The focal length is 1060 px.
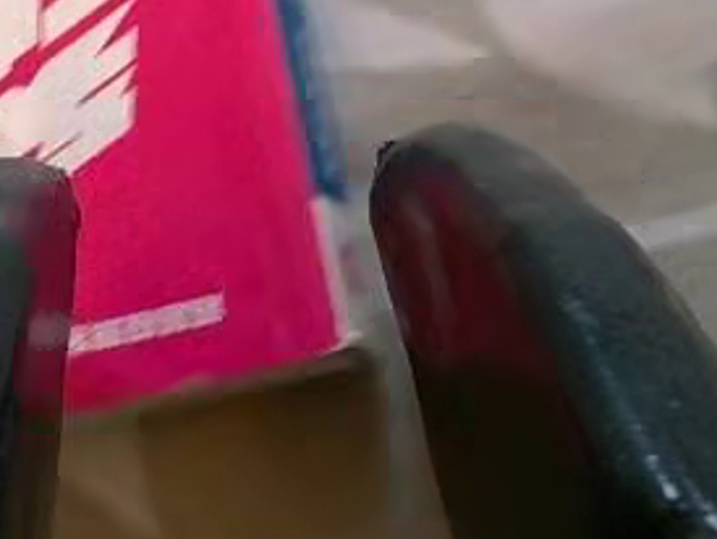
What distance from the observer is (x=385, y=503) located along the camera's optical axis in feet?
0.36

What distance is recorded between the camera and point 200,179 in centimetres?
11.1

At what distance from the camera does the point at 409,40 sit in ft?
0.38

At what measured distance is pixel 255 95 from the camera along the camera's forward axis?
4.42 inches

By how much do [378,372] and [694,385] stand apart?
0.05 metres

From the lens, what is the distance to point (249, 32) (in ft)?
0.38

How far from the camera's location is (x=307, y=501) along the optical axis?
11.1 centimetres

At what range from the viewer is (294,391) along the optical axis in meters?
0.11

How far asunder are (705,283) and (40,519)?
0.223 feet

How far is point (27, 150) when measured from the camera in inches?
4.55

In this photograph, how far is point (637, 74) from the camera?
0.370ft

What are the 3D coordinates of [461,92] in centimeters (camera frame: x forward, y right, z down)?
(11.5, 1.1, -1.9)

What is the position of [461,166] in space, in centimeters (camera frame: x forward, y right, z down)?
(10.0, 0.9, -1.0)

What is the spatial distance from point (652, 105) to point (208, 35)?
0.05 metres

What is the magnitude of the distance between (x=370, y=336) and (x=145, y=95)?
3.7cm

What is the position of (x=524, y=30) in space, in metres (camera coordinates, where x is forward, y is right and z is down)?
(0.116, 0.018, -0.026)
